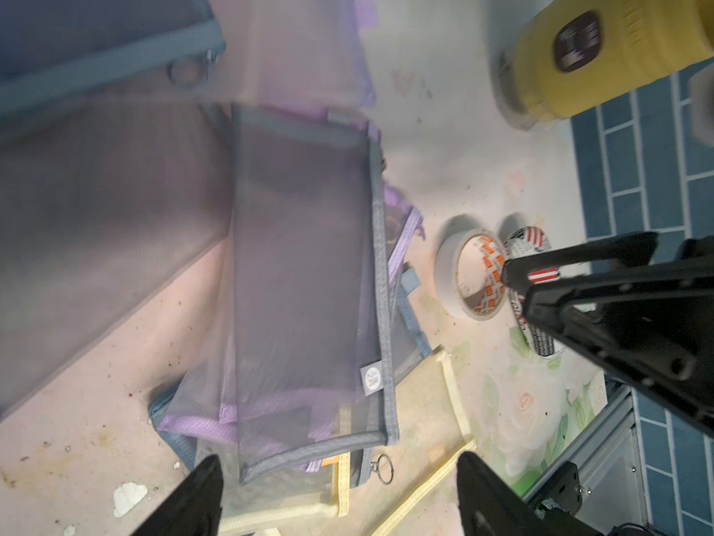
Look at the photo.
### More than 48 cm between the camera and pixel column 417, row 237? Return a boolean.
false

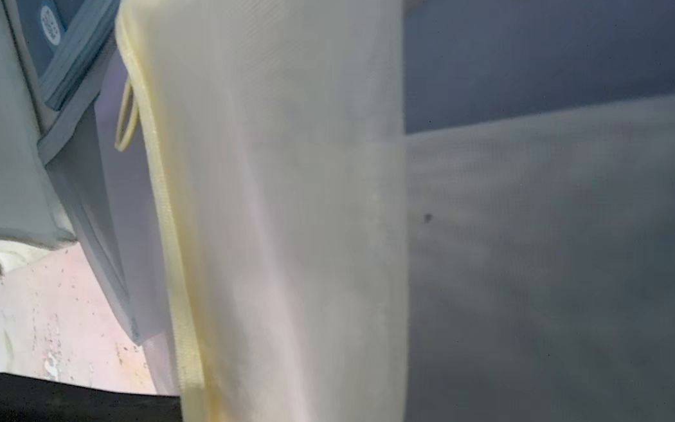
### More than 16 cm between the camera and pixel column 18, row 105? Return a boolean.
true

